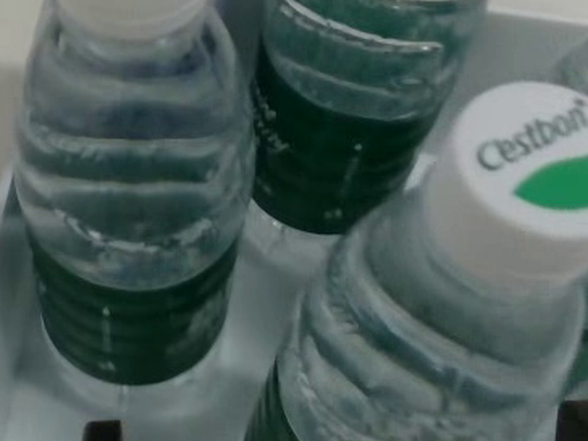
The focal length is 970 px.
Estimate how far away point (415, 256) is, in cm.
17.6
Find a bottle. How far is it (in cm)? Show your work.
Location: (427, 354)
Edge pixels: (324, 272), (566, 376)
Size in pixels = √((566 - 324)² + (376 - 272)²) = 263 px
Actual size ≈ 5.2 cm
Distance = focal length · actual size / size in pixels = 970 · 5.2 / 263 = 19.2 cm
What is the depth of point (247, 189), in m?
0.25
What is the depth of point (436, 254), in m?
0.17
